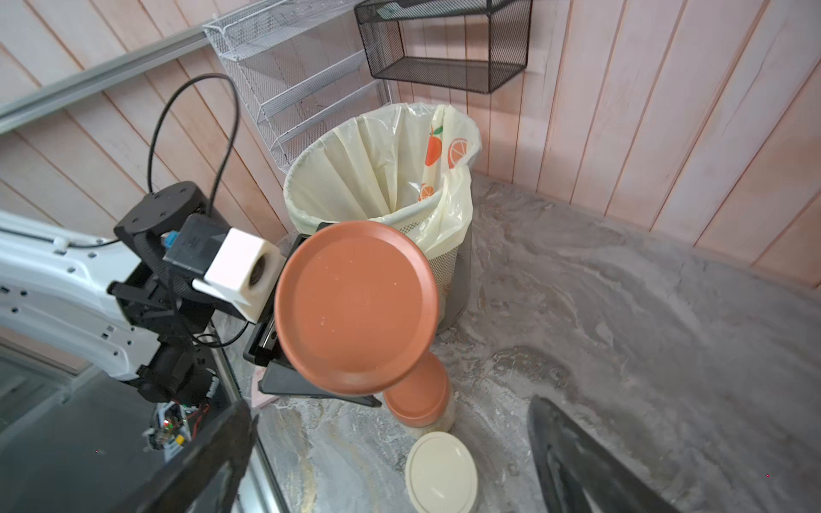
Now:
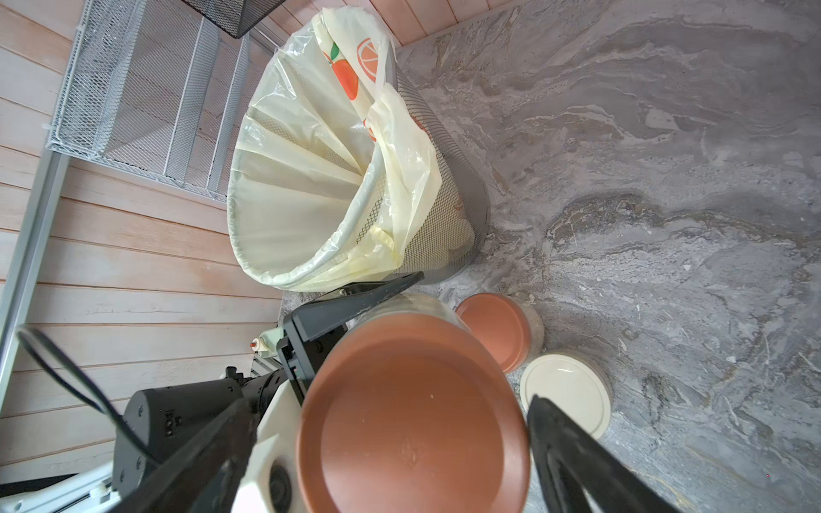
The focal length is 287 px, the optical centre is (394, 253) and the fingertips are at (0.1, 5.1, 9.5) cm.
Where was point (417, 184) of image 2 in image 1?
[448, 230]
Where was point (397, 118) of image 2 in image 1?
[462, 186]
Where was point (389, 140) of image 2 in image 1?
[451, 193]
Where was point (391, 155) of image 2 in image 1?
[446, 201]
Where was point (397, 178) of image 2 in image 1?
[439, 217]
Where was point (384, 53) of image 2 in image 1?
[470, 154]
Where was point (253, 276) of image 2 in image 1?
[290, 206]
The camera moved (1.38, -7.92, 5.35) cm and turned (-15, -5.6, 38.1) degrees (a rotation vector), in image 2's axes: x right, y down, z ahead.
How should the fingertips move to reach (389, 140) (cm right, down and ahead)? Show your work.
Match in image 1: (451, 193)
Lens distortion: small
Corrected for the turn = (451, 193) rotated by (15, 5.6, -38.1) degrees = (404, 75)
Disparity in y = 75 - 140 = -65 px
Pixels from centre = 75 - 253 = -178 px
Depth = (focal length × move down - pixels from centre × move ahead) / disparity = (287 × (-7.92) - (-178) × 5.35) / (-65) = (-2273.04 - (-952.3)) / (-65) = -1320.74 / (-65) = 20.3 cm
Right of the camera ≈ -0.3 cm
Down from the camera ≈ -7.4 cm
From the fingertips = (right, down, depth) - fingertips = (-0.3, -7.4, 20.3) - (0.1, 5.1, 9.5) = (-0.4, -12.5, 10.8) cm
Would the fingertips close on that exact spot? no
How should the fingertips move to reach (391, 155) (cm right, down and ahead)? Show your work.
Match in image 1: (446, 201)
Lens distortion: small
Corrected for the turn = (446, 201) rotated by (15, 5.6, -38.1) degrees = (405, 87)
Disparity in y = 87 - 155 = -68 px
Pixels from centre = 87 - 253 = -166 px
Depth = (focal length × move down - pixels from centre × move ahead) / disparity = (287 × (-7.92) - (-166) × 5.35) / (-68) = (-2273.04 - (-888.1)) / (-68) = -1384.94 / (-68) = 20.4 cm
Right of the camera ≈ -0.2 cm
Down from the camera ≈ -6.4 cm
From the fingertips = (right, down, depth) - fingertips = (-0.2, -6.4, 20.4) - (0.1, 5.1, 9.5) = (-0.3, -11.5, 10.9) cm
Would the fingertips close on that exact spot? no
